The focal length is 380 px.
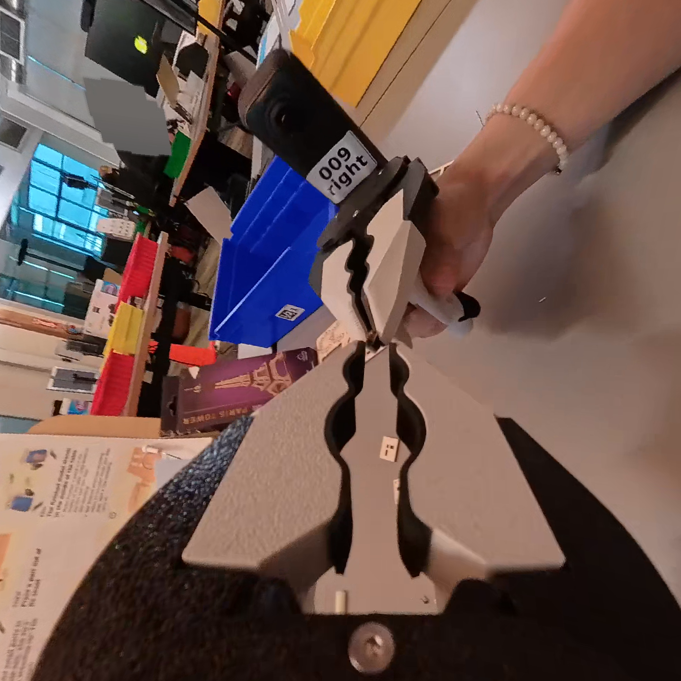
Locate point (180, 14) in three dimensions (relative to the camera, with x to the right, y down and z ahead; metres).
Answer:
(-0.682, -1.409, 1.973)

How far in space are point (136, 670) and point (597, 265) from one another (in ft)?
1.001

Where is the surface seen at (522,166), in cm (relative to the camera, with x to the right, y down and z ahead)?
(13.3, -12.1, 28.0)

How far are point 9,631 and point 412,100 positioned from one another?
29.82 inches

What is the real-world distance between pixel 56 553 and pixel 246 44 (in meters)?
4.621

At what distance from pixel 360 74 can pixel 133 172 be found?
3.408 meters

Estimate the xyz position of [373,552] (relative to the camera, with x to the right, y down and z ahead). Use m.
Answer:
(0.034, 0.208, 0.345)

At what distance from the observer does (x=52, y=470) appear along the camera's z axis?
46.7cm

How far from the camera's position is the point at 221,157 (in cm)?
349.5

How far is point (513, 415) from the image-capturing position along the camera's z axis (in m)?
0.269

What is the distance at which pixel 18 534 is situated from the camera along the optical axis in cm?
43.2

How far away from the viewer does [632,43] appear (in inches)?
9.87

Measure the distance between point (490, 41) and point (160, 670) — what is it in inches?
21.67

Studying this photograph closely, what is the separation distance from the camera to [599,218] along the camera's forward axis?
0.866 ft

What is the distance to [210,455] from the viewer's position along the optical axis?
86mm

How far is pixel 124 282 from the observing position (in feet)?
7.403

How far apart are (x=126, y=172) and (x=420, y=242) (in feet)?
12.929

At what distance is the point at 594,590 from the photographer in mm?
52
